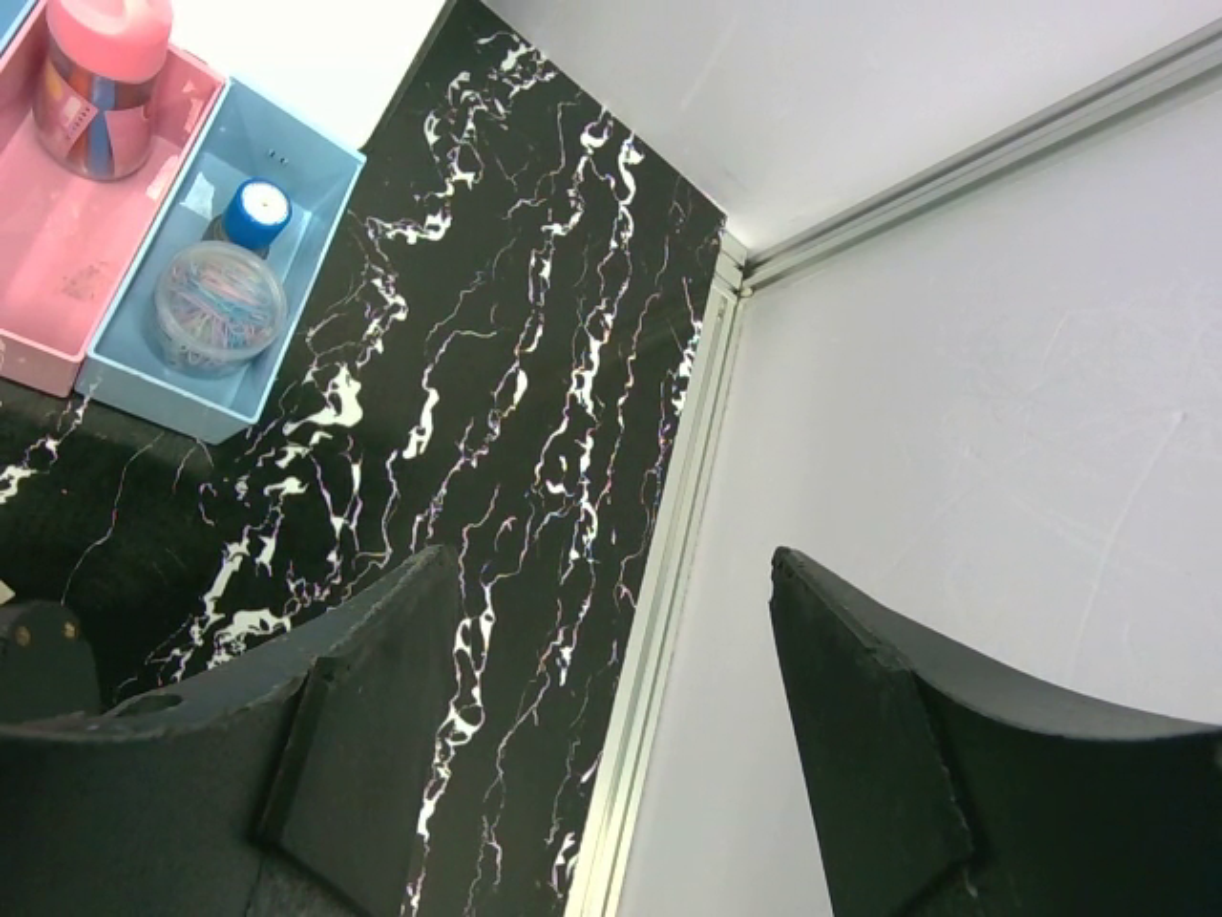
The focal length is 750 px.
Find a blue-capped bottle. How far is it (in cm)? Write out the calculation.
Pixel: (256, 214)
Endpoints: (236, 243), (274, 184)
Apparent size = sqrt((274 - 236)**2 + (243 - 184)**2) = 70 px
Actual size ~ 3.7 cm
Distance = focal length * actual size / apparent size = 750 * 3.7 / 70 = 39.6 cm
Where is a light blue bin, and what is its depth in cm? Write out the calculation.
Pixel: (252, 138)
Endpoints: (155, 421), (303, 123)
Apparent size = sqrt((303 - 155)**2 + (421 - 123)**2) = 333 px
Actual size ~ 17.7 cm
Distance = focal length * actual size / apparent size = 750 * 17.7 / 333 = 39.9 cm
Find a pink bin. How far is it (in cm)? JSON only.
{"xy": [73, 230], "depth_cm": 38.3}
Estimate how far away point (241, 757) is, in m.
0.066
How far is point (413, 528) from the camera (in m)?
0.476
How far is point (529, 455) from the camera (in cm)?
54.0
